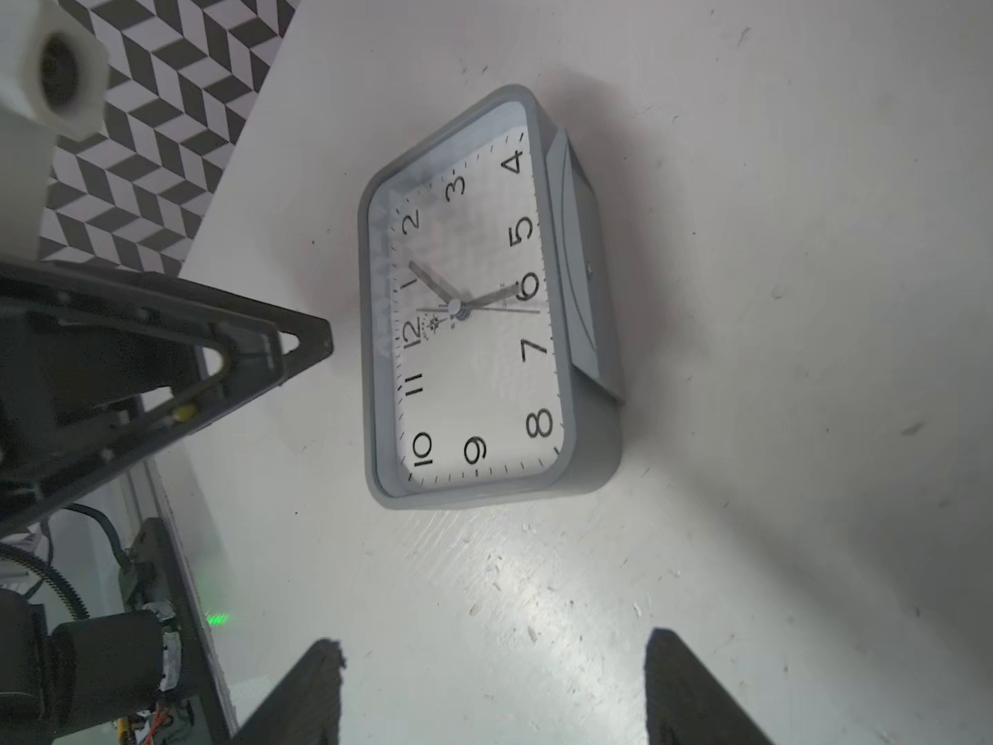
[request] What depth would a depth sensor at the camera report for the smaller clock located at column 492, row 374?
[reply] 17.7 cm
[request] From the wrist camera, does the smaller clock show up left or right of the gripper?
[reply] Right
